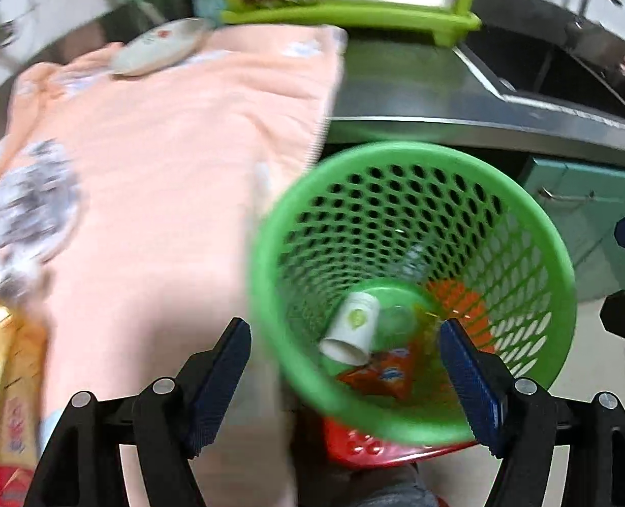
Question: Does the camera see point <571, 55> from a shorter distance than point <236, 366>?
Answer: no

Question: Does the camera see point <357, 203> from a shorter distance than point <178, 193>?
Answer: no

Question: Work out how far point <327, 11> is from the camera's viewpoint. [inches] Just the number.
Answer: 13.2

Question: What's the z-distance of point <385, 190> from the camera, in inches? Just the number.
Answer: 12.9

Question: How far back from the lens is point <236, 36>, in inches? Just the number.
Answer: 14.1

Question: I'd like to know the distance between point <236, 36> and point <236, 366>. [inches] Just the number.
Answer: 17.3

